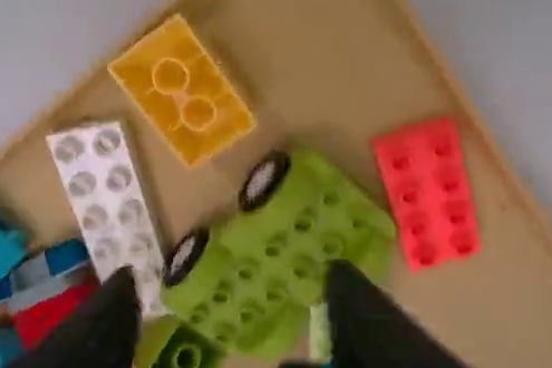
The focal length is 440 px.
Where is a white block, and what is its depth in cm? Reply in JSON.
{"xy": [107, 204], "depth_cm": 19.1}
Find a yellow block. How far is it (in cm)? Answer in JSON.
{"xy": [183, 92], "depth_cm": 16.1}
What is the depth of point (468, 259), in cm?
21.2
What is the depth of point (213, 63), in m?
0.16
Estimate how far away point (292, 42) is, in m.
0.18
